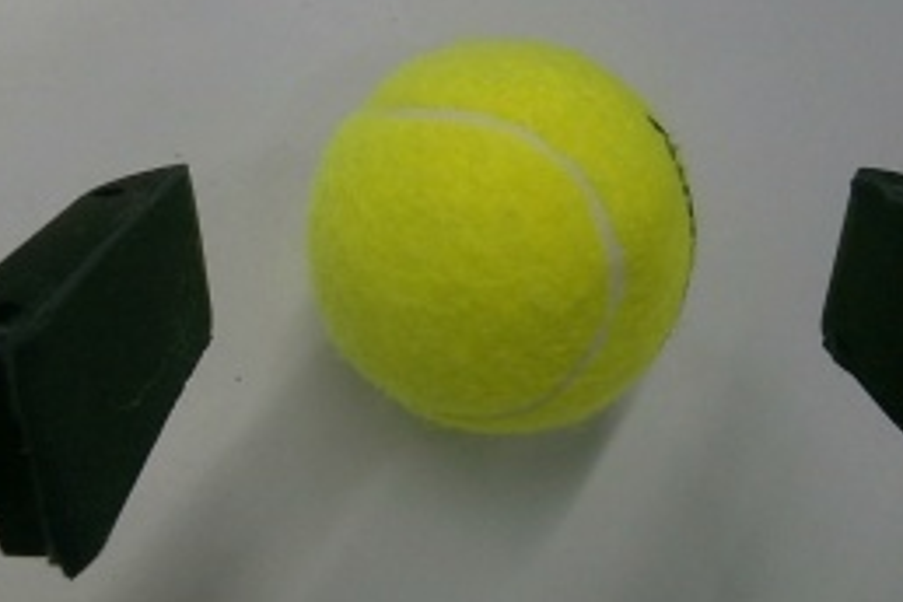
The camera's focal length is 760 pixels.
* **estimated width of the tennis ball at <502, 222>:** 6.0 cm.
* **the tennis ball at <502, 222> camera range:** 10.4 cm.
